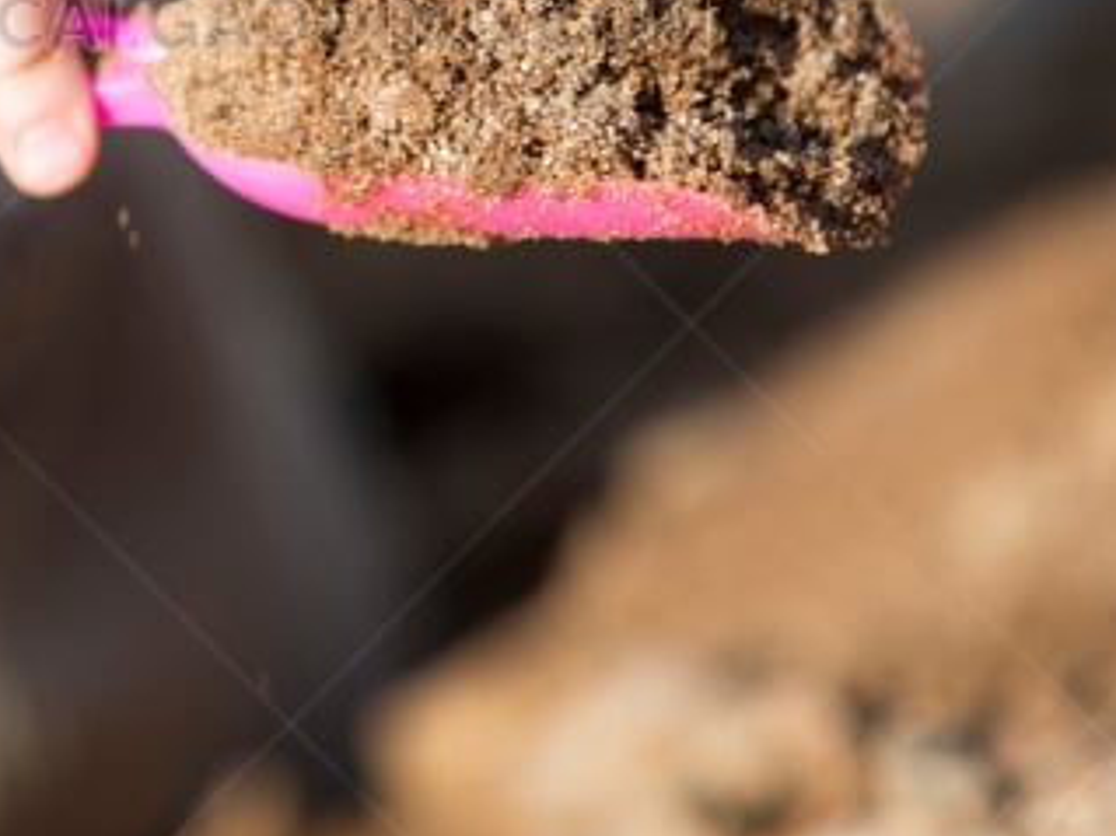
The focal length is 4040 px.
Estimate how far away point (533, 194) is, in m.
0.431
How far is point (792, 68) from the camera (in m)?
0.446
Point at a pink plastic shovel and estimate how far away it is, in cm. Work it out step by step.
Pixel: (411, 197)
Endpoints: (96, 99), (795, 239)
Span in pixels = sqrt((795 - 96)**2 + (239 - 99)**2) = 713 px
Physical span ~ 7.7 cm
Depth = focal length * physical span / span in pixels = 4040 * 7.7 / 713 = 43.6 cm
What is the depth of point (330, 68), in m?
0.429
